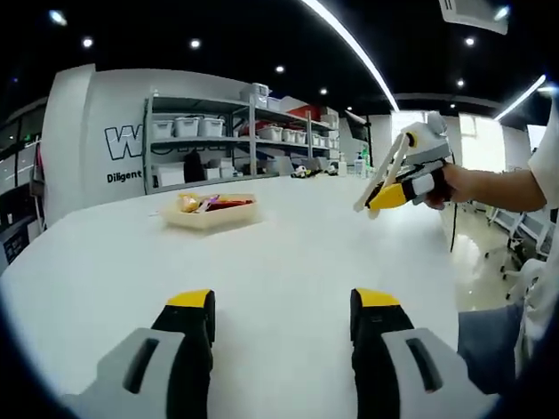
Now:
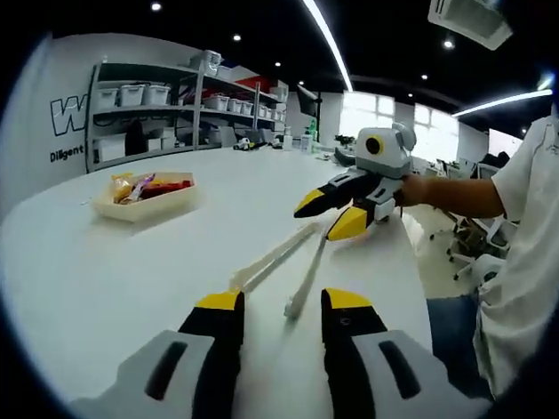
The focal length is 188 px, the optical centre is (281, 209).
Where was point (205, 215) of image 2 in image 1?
[267, 227]
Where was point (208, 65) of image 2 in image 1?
[257, 97]
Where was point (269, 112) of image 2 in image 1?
[323, 140]
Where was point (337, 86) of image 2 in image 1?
[383, 108]
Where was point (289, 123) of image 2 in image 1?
[342, 149]
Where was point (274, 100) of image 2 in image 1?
[326, 127]
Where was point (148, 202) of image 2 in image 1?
[216, 213]
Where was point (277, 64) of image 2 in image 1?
[323, 91]
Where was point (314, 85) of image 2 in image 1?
[361, 110]
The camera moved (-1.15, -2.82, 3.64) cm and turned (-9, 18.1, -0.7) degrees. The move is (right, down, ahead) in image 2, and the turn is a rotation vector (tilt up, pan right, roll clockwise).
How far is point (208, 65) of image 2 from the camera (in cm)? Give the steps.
In image 1: (257, 97)
Lens distortion: too large to triangulate
Estimated depth ≈ 201.1 cm
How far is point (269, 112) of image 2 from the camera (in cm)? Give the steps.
In image 1: (323, 140)
Lens distortion: too large to triangulate
Estimated depth ≈ 392.1 cm
